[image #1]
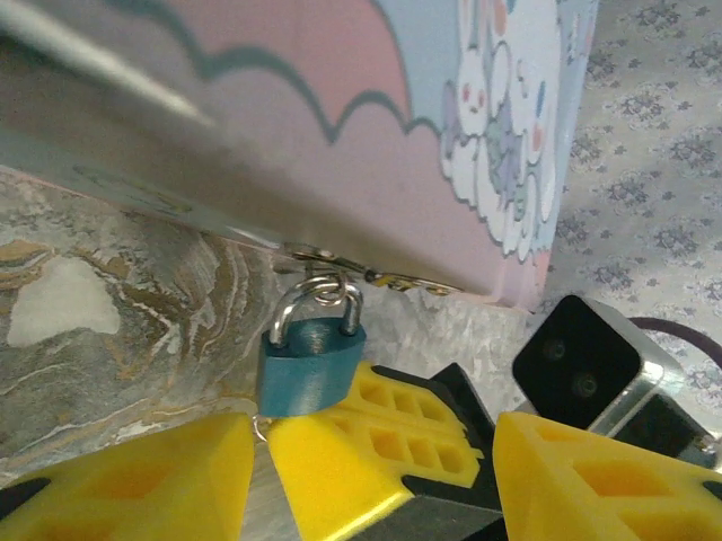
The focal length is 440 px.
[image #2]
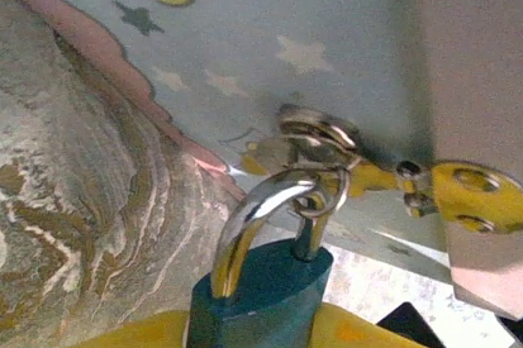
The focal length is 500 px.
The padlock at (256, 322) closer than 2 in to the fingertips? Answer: yep
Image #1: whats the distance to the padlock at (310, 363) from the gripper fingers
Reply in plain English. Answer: The padlock at (310, 363) is located 1 in from the end effector's fingertips.
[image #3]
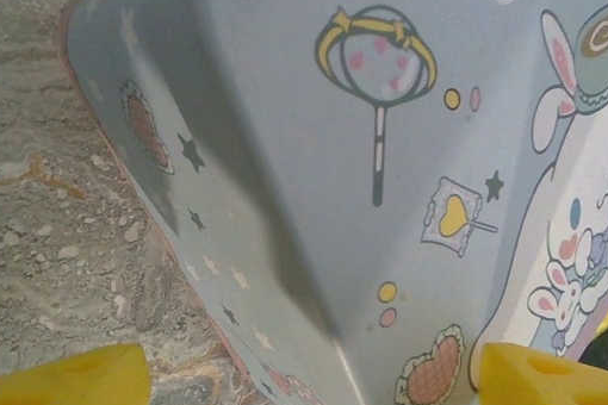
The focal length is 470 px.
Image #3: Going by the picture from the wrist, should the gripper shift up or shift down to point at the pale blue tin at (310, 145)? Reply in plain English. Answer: As shown by the wrist cam, the gripper reaches the pale blue tin at (310, 145) in aim by moving up.
